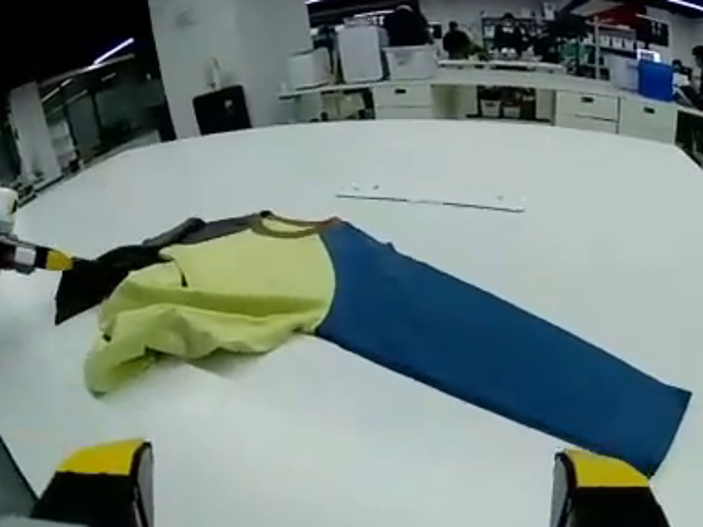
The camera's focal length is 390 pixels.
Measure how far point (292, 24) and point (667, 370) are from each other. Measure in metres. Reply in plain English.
The real-world distance between point (292, 24) and point (667, 370) is approximately 3.549 metres.

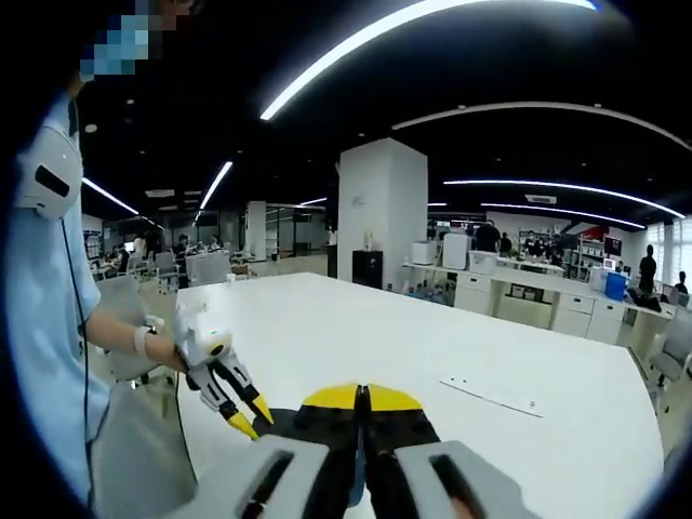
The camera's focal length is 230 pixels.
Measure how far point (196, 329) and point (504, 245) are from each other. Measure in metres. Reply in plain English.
The real-world distance between point (196, 329) and point (504, 245) is approximately 5.979 metres.

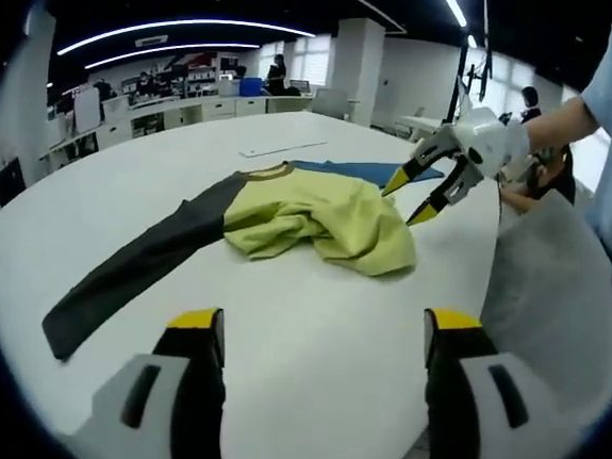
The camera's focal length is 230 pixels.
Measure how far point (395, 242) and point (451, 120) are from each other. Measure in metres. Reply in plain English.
The real-world distance between point (395, 242) and point (451, 120) is approximately 1.048 metres.

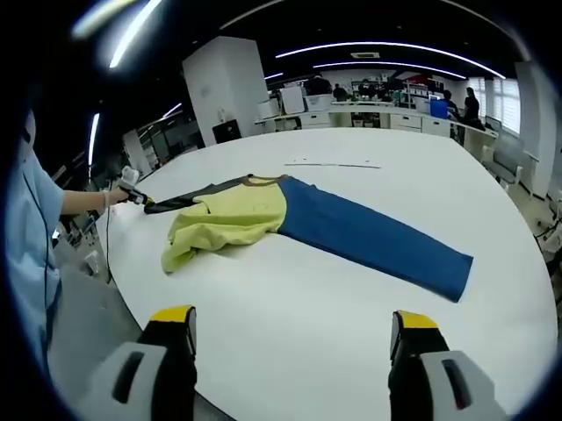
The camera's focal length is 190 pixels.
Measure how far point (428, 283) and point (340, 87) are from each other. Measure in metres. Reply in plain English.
The real-world distance between point (428, 283) and point (340, 87) is approximately 6.300 metres.

